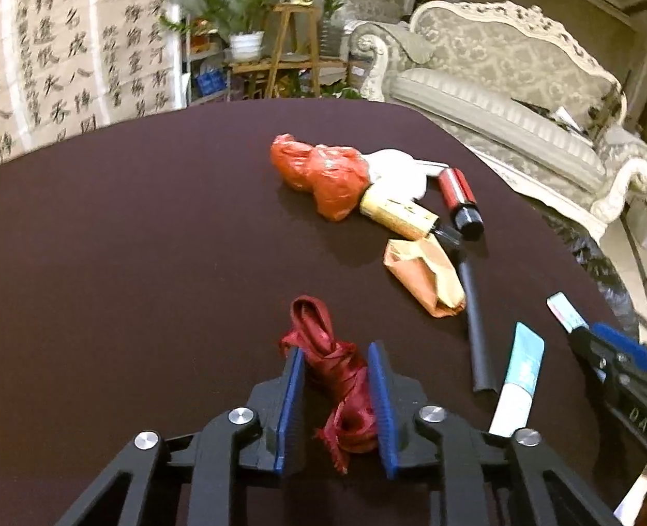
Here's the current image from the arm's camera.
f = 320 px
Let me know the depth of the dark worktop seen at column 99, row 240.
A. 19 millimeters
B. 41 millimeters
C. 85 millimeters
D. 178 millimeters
D
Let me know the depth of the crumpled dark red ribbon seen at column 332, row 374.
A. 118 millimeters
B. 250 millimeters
A
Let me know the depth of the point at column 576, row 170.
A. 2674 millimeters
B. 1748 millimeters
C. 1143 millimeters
C
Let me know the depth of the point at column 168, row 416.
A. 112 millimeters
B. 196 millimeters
A
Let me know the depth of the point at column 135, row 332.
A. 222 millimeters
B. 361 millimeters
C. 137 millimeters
C
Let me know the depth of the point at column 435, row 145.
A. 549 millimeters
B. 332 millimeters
B
